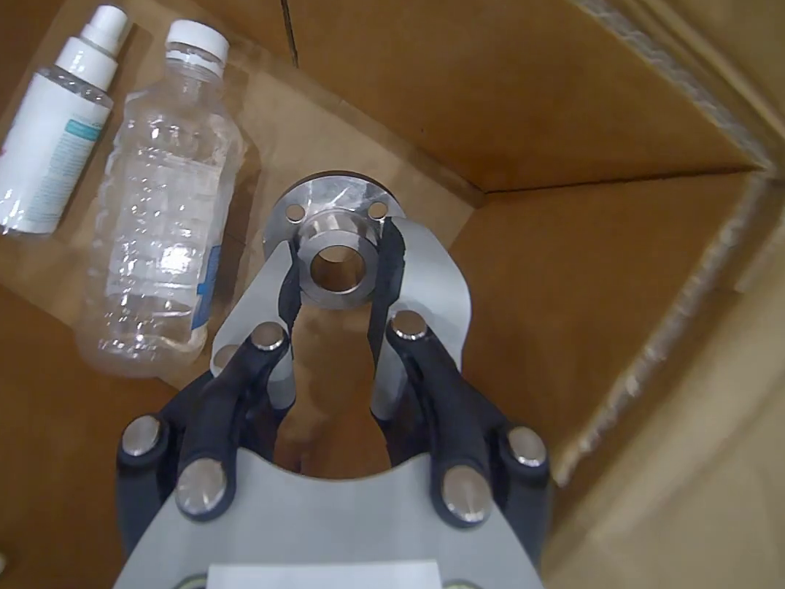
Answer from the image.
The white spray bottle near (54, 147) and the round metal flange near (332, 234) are 17 cm apart.
